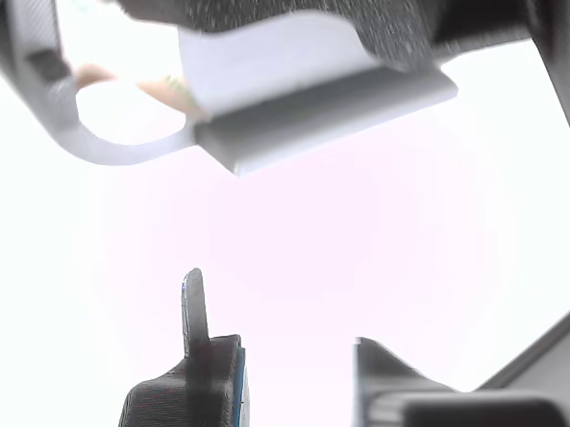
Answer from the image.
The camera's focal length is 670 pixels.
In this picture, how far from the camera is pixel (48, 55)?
Approximately 0.13 m
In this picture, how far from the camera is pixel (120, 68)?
Approximately 0.16 m
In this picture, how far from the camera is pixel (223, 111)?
Approximately 0.18 m
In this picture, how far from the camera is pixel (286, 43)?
Approximately 0.19 m
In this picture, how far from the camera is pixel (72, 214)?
Approximately 0.24 m
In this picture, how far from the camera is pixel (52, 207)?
Approximately 0.23 m
